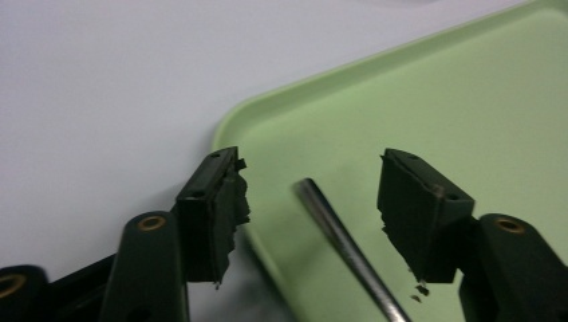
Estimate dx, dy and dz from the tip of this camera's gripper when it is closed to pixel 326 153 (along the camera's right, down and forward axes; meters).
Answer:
(0.012, -0.011, 0.033)

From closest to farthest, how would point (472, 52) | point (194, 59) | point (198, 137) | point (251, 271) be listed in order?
point (251, 271), point (198, 137), point (194, 59), point (472, 52)

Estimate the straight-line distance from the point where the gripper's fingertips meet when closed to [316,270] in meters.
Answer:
0.037

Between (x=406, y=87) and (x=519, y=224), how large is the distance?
13.4cm

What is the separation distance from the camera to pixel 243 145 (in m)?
0.139

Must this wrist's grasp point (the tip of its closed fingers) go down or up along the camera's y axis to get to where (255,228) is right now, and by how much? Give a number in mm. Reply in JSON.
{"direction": "down", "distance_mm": 20}

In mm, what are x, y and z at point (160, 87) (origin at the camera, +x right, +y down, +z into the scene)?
(-65, -38, 152)

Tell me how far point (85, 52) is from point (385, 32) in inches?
7.73

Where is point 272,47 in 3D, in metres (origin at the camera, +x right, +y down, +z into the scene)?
(-0.007, -0.072, 0.184)

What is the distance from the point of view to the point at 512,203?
152 millimetres

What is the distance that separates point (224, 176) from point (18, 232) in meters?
0.086

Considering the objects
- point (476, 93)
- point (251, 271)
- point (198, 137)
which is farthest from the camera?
point (476, 93)

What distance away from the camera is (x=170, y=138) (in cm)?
13.8

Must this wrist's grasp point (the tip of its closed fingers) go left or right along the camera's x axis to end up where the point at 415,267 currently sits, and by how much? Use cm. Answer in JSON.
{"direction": "right", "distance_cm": 2.6}

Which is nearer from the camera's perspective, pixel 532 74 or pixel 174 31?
pixel 174 31

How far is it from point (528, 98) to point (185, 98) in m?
0.229

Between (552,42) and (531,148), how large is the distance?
5.69 inches

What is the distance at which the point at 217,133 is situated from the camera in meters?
0.127

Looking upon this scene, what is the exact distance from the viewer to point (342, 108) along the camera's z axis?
16.4 centimetres

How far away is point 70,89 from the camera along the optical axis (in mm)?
142

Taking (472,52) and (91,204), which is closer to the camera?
(91,204)

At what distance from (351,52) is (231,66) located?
0.083 m

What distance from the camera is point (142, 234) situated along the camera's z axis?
0.212 feet

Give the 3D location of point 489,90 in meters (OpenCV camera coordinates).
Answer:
(0.142, -0.049, 0.199)

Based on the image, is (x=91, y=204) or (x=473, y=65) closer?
(x=91, y=204)

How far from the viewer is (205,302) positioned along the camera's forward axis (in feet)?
0.351

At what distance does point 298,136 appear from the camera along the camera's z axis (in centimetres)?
14.8
